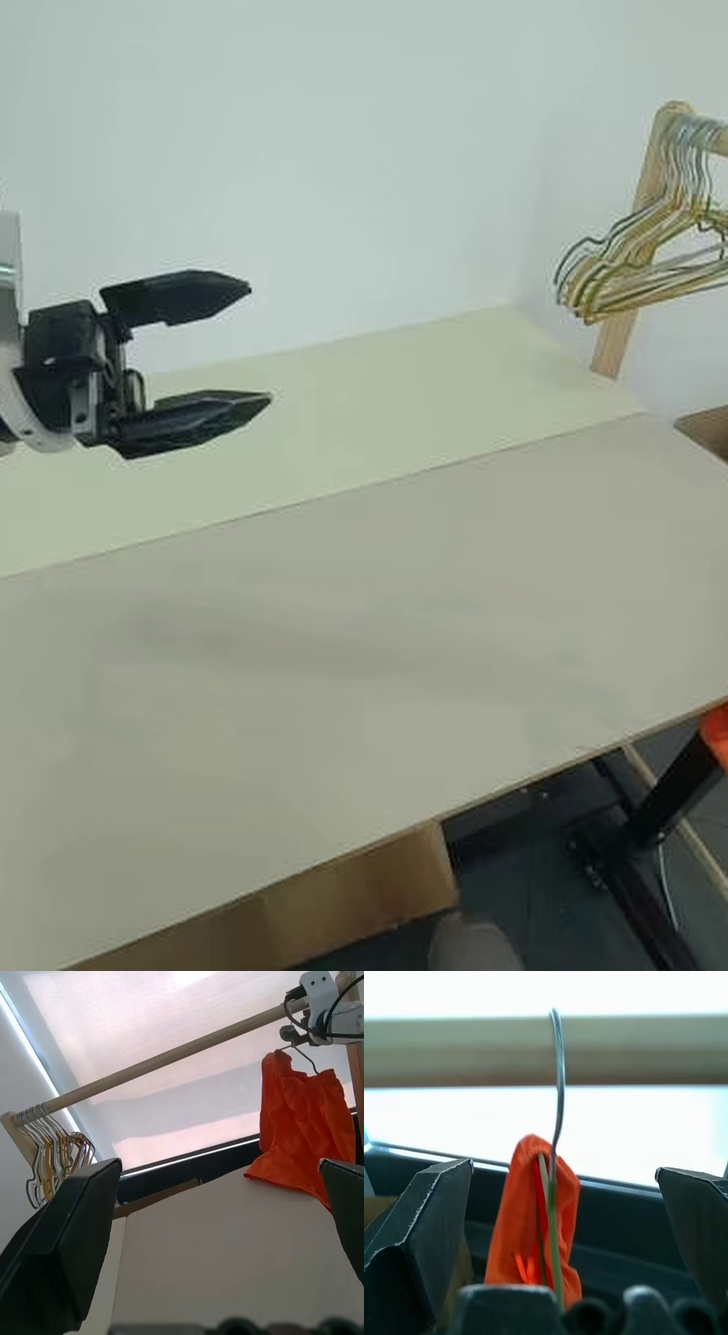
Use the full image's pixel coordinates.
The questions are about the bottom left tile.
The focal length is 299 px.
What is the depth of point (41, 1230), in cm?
6.4
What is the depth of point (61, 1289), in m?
0.066
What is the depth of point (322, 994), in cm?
43.0
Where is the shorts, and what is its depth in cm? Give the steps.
Pixel: (302, 1125)
Edges: (260, 1123), (355, 1138)
Apparent size = √((355 - 260)² + (1138 - 1123)²) = 96 px
Actual size ≈ 19.5 cm
Distance from the camera = focal length × actual size / apparent size = 299 × 19.5 / 96 = 60.7 cm
